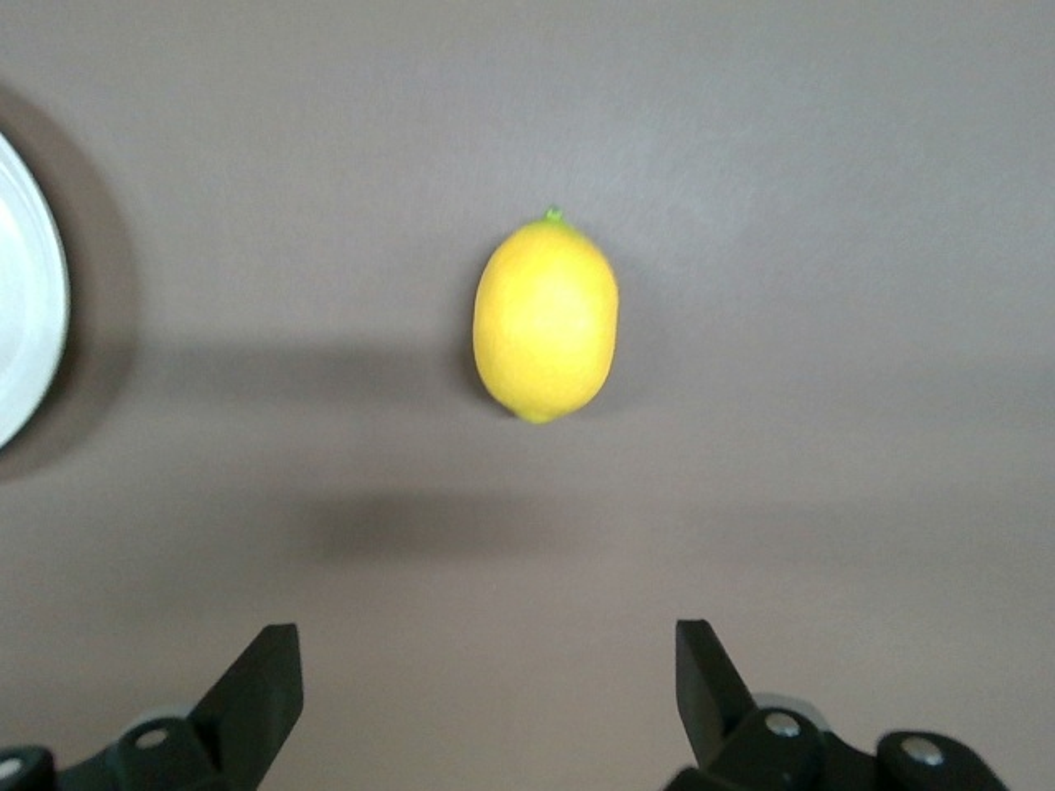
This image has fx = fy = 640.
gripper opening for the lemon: 2 in
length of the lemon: 3 in
